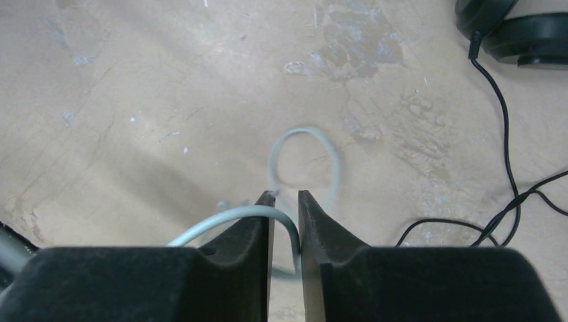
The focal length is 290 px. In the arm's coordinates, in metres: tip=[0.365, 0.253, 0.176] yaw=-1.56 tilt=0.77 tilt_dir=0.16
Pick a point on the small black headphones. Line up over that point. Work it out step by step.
Small black headphones: pixel (525, 40)
Where the gripper would land: (311, 159)
Offset right in the image ≈ 0.163 m
Offset up in the image ≈ 0.097 m
Image right, in the arm's axes = (cos(yaw), sin(yaw)) = (cos(-1.56), sin(-1.56)) = (0.011, -1.000)
Image up, in the arm's axes = (-sin(yaw), cos(yaw)) = (1.000, 0.011)
Move = offset right × image right + offset up × image up = 0.163 × (0.011, -1.000) + 0.097 × (1.000, 0.011) = (0.099, -0.162) m
Target = tip + move = (0.365, 0.253) + (0.099, -0.162) = (0.464, 0.091) m
Length of the move = √(0.099² + (-0.162)²) = 0.190 m
Lined up to begin with (within 0.02 m)? 0.190 ≥ 0.02, so no
